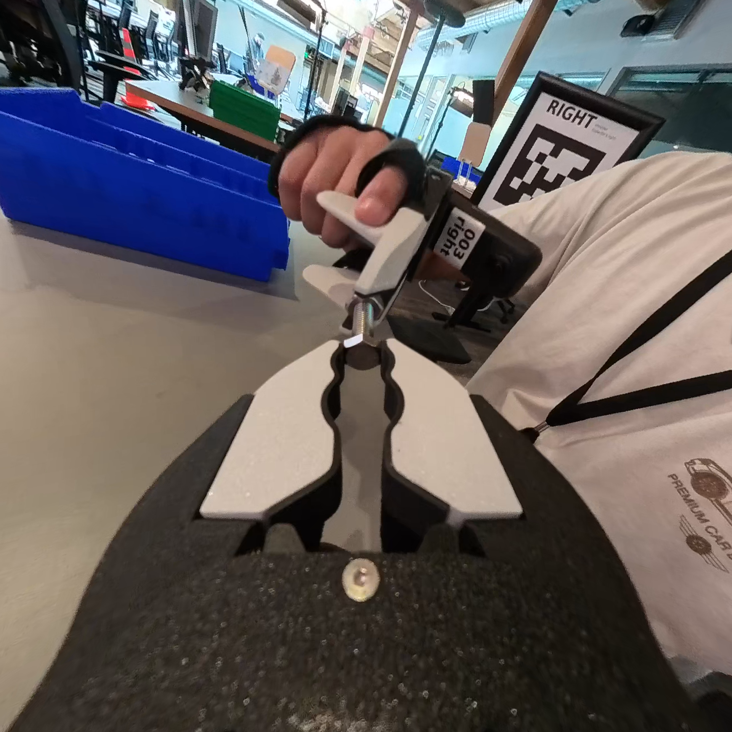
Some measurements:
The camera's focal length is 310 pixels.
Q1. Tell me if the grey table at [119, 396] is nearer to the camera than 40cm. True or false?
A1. true

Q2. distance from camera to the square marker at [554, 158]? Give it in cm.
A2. Somewhere near 63.5cm.

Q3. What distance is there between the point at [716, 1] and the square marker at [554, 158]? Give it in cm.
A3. 436.2cm or so.

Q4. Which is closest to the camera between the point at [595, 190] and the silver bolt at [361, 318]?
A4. The silver bolt at [361, 318] is closer.

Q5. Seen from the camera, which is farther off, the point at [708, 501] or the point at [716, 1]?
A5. The point at [716, 1], it's more distant.

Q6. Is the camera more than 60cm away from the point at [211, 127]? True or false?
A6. true

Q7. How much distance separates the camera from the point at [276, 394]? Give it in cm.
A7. 9.4cm from the camera.

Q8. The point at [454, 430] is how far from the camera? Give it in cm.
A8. 8.2cm, roughly.

